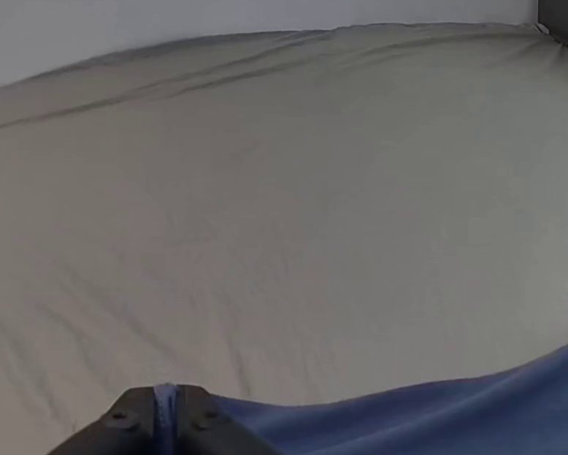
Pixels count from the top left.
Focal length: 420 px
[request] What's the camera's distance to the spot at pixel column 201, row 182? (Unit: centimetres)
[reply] I'd estimate 52 cm.
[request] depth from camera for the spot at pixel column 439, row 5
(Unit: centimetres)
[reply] The camera is 114 cm from the spot at pixel column 439, row 5.
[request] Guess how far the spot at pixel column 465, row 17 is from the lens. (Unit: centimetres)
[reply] 118 cm.
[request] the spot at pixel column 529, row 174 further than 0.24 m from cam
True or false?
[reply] true
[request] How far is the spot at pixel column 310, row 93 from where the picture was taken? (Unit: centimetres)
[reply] That's 73 cm.
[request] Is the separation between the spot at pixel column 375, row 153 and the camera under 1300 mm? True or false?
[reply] true
